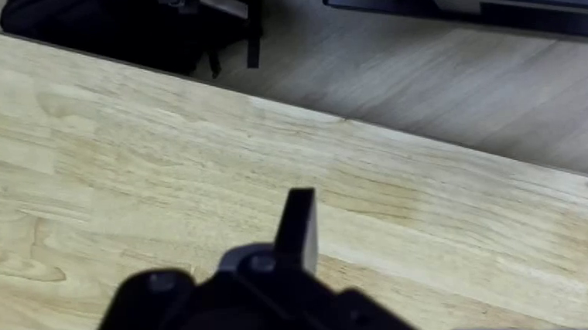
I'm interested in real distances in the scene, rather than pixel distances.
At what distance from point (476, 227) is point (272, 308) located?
1.463 ft

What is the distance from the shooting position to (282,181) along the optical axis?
1.882 feet

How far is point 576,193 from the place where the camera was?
48.0cm

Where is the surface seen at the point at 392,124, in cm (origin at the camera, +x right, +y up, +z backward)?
(22.4, 9.1, -126.9)

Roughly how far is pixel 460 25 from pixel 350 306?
116.8 centimetres

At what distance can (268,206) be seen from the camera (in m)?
0.582

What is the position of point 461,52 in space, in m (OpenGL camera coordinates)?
(0.362, 0.245, -1.187)

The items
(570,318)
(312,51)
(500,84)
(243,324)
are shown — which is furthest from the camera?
(312,51)

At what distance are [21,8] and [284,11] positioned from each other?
55.4 cm

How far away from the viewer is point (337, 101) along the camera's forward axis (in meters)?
1.305

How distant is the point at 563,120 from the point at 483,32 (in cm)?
25.5

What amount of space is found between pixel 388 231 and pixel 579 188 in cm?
17.9

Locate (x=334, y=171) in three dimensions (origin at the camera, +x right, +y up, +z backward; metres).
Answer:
(0.040, -0.007, -0.554)

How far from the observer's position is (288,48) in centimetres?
132.3

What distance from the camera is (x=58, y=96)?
649 mm

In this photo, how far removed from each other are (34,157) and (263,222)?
0.275 meters

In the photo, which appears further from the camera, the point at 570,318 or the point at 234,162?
the point at 234,162

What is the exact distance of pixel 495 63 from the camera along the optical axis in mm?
1166

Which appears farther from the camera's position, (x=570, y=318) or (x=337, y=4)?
(x=337, y=4)

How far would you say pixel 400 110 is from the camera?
4.121 ft

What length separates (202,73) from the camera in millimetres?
1375

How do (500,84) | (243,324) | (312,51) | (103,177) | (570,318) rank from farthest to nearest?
(312,51) > (500,84) > (103,177) > (570,318) > (243,324)

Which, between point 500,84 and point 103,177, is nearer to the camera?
point 103,177
